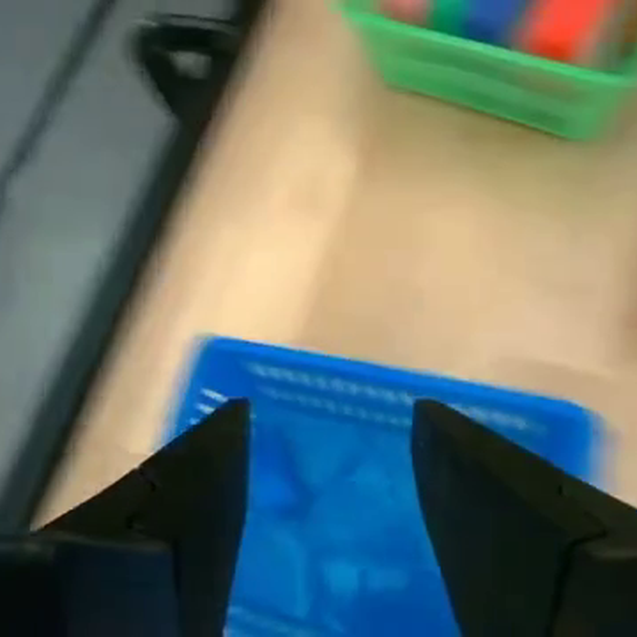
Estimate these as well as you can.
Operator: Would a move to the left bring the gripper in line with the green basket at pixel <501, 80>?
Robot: no
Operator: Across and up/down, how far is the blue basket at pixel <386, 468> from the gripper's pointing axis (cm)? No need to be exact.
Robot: To line the gripper up with the blue basket at pixel <386, 468> in its own frame, it should move 4 centimetres to the right and 9 centimetres down.
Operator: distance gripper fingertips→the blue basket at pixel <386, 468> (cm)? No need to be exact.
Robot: The fingertips are 15 centimetres from the blue basket at pixel <386, 468>.
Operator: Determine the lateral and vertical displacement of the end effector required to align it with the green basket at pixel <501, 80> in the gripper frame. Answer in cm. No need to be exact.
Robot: In the end effector's frame, pointing the fingers straight at the green basket at pixel <501, 80> calls for a shift of 10 centimetres to the right and 7 centimetres up.
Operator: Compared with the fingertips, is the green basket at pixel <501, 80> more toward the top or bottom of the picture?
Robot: The green basket at pixel <501, 80> is nearer the top of the picture than the fingertips.
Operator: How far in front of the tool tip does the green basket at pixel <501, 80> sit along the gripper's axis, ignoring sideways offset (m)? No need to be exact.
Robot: 0.20 metres.
